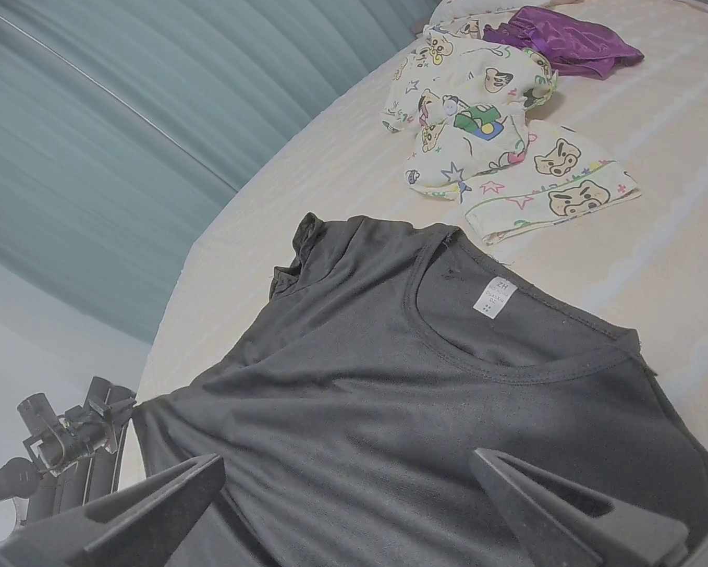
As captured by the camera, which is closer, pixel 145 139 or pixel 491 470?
pixel 491 470

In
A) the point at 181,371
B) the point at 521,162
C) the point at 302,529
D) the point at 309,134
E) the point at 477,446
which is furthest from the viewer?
the point at 309,134

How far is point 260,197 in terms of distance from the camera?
2.689ft

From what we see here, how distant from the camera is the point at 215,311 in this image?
0.535 meters

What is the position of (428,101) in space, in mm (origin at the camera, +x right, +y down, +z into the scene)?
(102, -251, 336)

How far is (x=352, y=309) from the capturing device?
0.870 ft

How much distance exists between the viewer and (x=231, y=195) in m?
1.518

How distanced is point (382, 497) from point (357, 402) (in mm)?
75

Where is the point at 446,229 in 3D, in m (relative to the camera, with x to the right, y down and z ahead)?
(0.083, -0.050, 0.240)

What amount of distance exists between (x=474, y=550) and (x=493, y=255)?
20.7cm

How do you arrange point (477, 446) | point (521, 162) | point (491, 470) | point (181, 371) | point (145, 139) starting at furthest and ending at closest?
point (145, 139), point (181, 371), point (521, 162), point (477, 446), point (491, 470)

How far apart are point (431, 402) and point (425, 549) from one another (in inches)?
3.66

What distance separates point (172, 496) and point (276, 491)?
0.189 metres

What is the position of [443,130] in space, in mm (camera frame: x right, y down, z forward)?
(96, -165, 269)

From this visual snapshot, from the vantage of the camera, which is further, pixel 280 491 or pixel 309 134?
pixel 309 134

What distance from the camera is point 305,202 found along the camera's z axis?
0.530 m

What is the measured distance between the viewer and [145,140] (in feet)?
3.832

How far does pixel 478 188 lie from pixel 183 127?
1.592 m

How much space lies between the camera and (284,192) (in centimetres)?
66.9

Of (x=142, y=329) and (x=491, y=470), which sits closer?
(x=491, y=470)

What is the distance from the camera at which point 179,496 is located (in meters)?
0.053

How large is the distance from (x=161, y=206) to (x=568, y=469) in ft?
6.345

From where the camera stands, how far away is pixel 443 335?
195 mm
